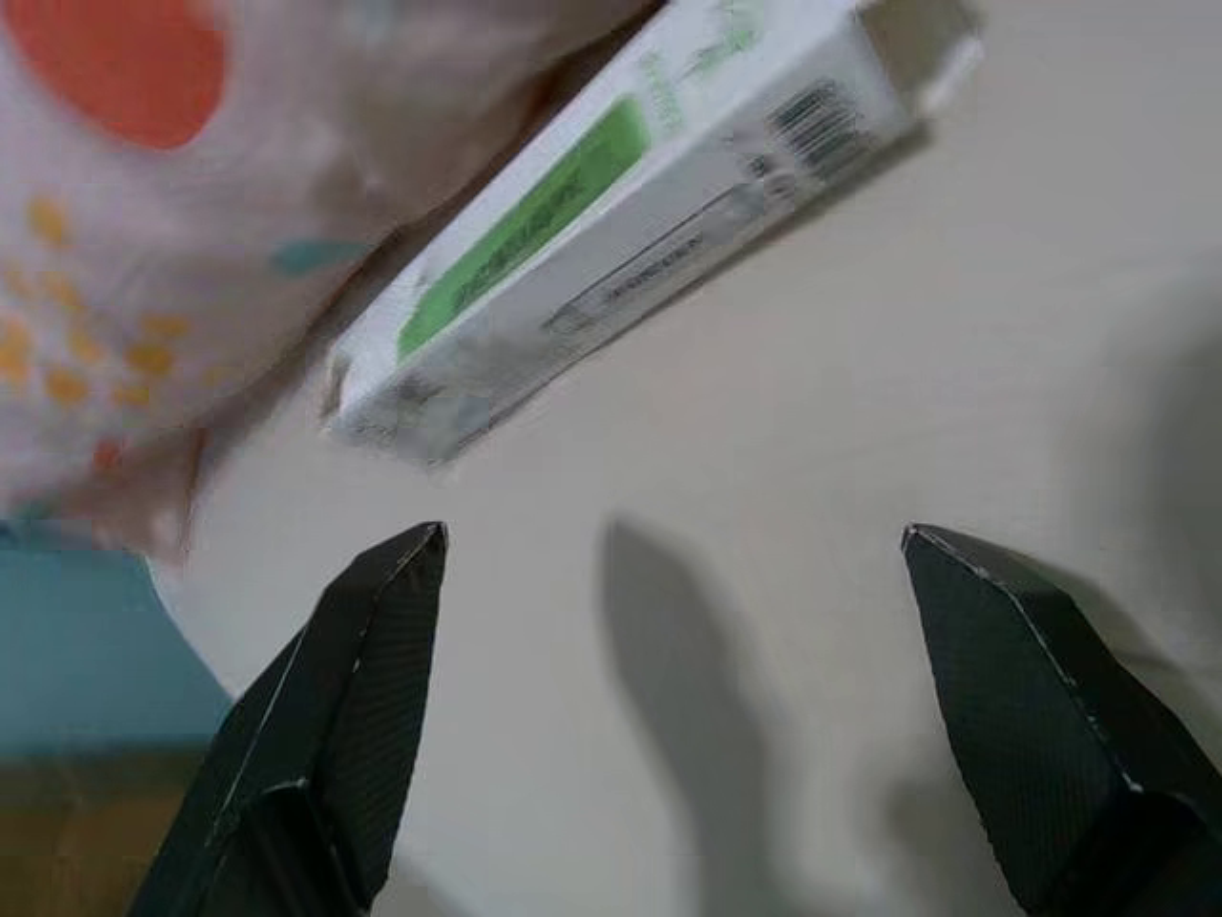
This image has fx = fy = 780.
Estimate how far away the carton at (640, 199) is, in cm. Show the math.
Physical size ~ 4.0 cm
Endpoints: (573, 101), (696, 281)
Size in pixels = sqrt((696 - 573)**2 + (281 - 101)**2) = 218 px
Distance from the camera = focal length * physical size / size in pixels = 780 * 4.0 / 218 = 14.3 cm
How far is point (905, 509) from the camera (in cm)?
11.5
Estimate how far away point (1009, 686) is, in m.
0.08
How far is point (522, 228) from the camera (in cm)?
14.7
